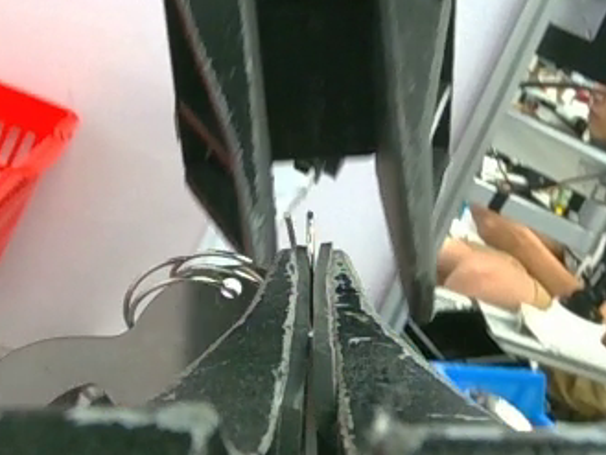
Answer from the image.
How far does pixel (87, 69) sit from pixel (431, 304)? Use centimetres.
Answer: 68.4 cm
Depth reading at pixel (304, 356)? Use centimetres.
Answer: 9.7 cm
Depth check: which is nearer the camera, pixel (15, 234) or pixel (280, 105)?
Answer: Pixel (280, 105)
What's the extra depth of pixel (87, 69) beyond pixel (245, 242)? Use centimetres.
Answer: 60.3 cm
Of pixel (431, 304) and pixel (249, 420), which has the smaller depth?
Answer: Pixel (249, 420)
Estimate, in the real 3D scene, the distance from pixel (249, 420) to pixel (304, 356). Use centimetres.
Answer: 2.2 cm
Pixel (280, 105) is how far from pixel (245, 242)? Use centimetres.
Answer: 6.0 cm
